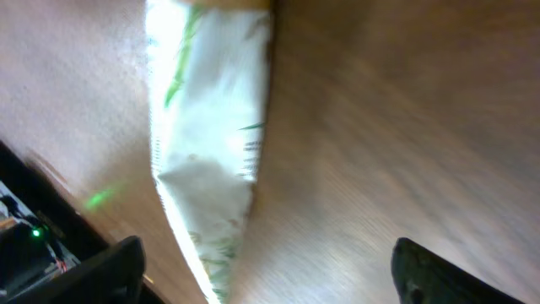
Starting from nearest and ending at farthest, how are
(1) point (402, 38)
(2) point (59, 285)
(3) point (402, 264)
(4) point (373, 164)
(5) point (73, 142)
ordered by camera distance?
(2) point (59, 285) < (3) point (402, 264) < (1) point (402, 38) < (4) point (373, 164) < (5) point (73, 142)

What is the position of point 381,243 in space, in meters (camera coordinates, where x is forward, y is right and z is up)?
(0.156, 0.065, -0.053)

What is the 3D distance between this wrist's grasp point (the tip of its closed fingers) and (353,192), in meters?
0.075

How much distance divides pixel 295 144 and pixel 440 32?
0.275ft

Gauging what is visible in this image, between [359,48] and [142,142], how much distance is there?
0.178m

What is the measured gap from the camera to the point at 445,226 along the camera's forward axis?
0.445ft

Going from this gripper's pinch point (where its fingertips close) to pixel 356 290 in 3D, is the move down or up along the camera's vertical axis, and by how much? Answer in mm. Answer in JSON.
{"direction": "down", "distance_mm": 57}

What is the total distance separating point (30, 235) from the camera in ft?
1.045

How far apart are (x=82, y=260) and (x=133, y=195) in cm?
14.7

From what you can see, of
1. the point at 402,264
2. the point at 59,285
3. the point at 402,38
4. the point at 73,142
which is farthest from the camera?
the point at 73,142

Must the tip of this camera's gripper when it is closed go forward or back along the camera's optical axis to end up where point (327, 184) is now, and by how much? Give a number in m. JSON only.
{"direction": "forward", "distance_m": 0.063}

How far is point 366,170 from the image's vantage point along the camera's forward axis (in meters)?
0.143

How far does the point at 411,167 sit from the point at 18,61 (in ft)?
1.133

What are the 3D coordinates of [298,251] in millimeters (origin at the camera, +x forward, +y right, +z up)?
(189, 21, -69)

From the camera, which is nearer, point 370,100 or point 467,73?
point 467,73

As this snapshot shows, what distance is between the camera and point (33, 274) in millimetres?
318

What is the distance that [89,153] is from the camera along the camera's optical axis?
0.878 ft

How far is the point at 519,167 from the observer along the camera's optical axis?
0.112 meters

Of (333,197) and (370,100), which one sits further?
(333,197)

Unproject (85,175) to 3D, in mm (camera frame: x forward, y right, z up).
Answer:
(290, -194, -26)

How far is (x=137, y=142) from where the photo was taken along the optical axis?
0.736ft

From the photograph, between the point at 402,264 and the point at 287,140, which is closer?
the point at 402,264

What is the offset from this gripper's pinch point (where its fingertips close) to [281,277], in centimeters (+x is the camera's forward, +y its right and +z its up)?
(11.4, 1.1, -6.2)

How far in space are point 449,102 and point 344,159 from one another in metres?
0.054

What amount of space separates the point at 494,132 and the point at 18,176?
1.582ft

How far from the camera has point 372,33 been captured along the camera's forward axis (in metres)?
0.117

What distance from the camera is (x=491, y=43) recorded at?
3.98 inches
